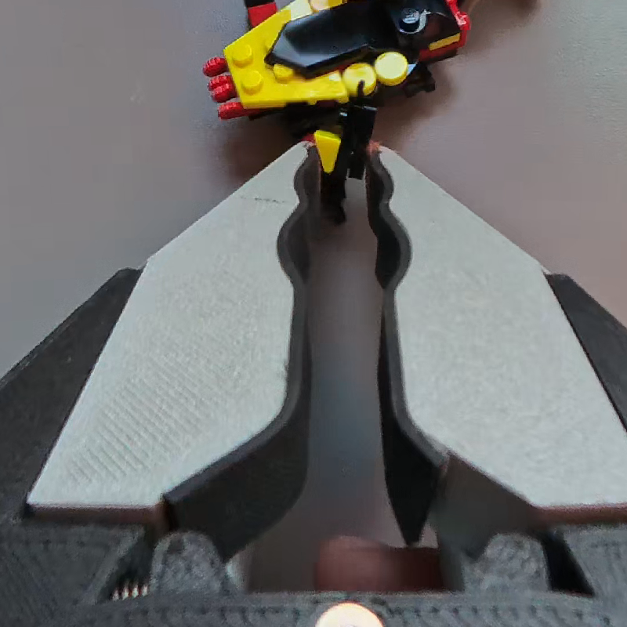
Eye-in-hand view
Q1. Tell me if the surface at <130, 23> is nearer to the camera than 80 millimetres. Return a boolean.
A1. false

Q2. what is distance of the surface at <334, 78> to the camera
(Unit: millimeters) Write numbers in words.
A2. one hundred forty millimetres

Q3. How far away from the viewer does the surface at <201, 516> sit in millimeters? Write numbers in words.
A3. seventy-one millimetres

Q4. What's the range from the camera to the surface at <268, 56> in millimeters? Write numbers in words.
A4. one hundred forty millimetres

